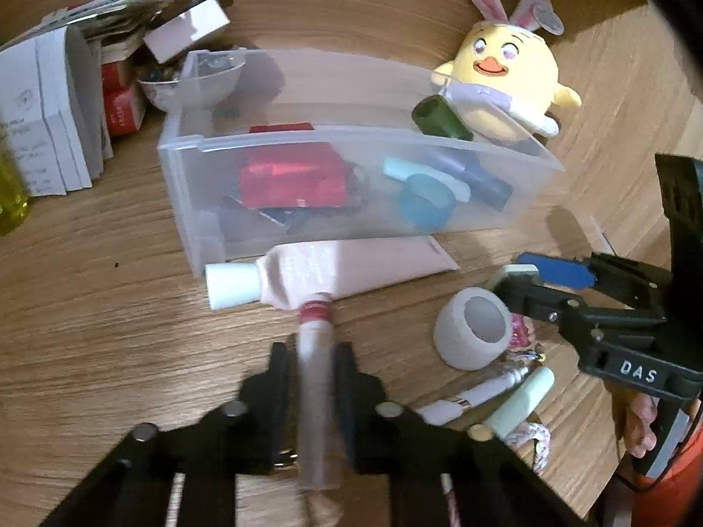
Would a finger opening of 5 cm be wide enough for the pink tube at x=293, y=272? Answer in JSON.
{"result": true}

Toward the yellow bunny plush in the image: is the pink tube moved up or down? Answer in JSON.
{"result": "up"}

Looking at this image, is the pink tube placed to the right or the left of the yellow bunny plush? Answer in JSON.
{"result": "left"}

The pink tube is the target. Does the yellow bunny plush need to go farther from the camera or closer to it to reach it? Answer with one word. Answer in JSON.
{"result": "closer"}

